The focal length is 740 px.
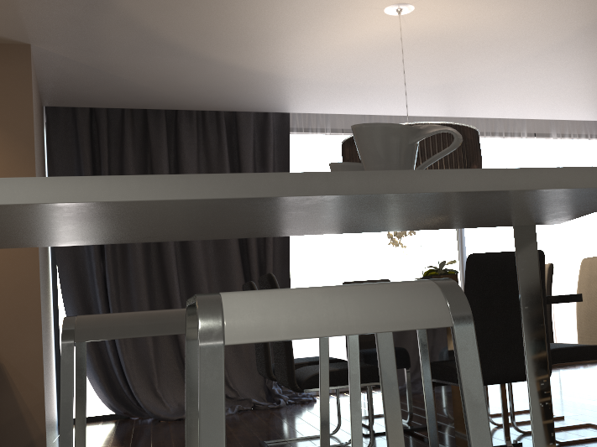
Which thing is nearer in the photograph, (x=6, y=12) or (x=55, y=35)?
(x=6, y=12)

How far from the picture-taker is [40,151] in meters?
5.32

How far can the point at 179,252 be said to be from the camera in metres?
6.37

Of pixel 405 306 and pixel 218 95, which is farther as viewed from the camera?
pixel 218 95

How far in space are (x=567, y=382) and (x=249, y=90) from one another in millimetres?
3595

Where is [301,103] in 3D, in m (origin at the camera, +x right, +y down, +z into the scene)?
(0.03, -1.00, 6.22)

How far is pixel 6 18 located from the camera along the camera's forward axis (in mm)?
4275

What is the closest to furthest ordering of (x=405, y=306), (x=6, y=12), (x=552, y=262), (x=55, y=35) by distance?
(x=405, y=306) → (x=6, y=12) → (x=55, y=35) → (x=552, y=262)

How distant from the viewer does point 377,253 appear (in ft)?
23.1

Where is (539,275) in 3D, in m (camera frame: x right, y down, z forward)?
(0.66, 0.14, 1.96)

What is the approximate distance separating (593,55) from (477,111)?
5.04 ft

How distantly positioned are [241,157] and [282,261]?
3.23 ft

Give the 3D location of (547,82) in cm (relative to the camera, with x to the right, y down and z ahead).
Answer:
(205, -116, 596)

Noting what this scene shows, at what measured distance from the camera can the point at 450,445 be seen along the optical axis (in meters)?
3.71

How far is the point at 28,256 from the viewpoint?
4.50 meters

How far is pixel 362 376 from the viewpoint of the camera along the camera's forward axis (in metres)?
3.47

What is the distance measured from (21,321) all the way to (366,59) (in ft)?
9.23

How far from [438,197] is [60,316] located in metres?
5.46

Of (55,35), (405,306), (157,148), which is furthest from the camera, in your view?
(157,148)

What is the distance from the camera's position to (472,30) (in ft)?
15.6

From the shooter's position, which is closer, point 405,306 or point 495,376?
point 405,306

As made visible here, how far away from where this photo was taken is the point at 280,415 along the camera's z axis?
18.3 feet

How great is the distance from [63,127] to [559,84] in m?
4.10
